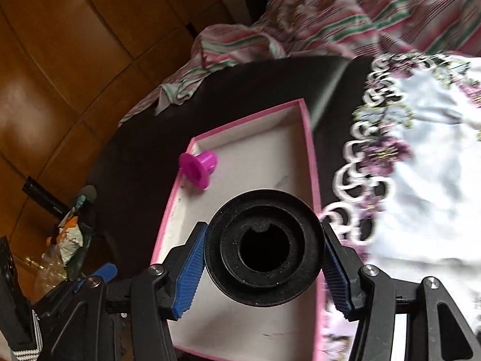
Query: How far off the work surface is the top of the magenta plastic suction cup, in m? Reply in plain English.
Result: It reaches 0.053 meters.
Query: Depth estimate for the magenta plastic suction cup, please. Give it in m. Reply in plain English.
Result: Roughly 0.296 meters.
